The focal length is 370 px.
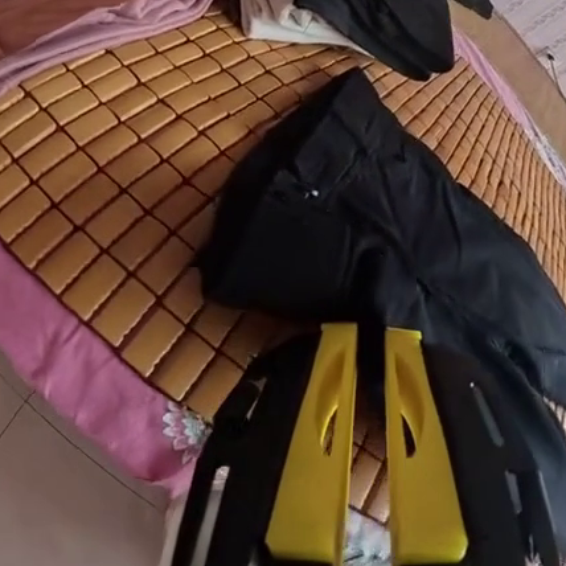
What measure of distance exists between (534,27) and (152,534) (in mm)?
2230

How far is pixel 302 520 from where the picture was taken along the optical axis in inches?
2.43

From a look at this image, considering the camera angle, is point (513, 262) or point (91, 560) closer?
point (513, 262)

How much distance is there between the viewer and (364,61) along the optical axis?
445 millimetres

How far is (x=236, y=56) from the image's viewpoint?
338 millimetres

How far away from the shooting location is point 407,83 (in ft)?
1.580

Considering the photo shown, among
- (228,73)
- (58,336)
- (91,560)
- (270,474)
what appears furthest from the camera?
(91,560)

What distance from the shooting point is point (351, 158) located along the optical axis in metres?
0.312

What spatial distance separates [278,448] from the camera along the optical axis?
7.7 cm

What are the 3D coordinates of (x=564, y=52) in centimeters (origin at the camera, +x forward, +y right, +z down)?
(120.9, 119.8, -113.2)

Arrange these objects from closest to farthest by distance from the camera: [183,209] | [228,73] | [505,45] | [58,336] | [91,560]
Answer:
[58,336] → [183,209] → [228,73] → [91,560] → [505,45]

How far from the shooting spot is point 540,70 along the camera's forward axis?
116.2 cm

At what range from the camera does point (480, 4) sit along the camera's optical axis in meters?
1.019

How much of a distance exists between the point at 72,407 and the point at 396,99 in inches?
18.86

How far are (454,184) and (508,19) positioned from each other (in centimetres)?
163.3

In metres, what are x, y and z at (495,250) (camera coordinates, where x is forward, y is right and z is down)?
(0.378, 0.239, -0.042)

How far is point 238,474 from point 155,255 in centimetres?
18.8

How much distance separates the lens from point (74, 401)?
0.691 feet

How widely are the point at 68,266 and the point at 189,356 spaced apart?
92mm

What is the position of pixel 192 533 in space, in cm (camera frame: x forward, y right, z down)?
(6.3, -2.0, 4.8)

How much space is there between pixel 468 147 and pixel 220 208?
41.7cm

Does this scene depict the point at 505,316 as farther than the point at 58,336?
Yes

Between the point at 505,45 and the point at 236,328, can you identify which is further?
the point at 505,45
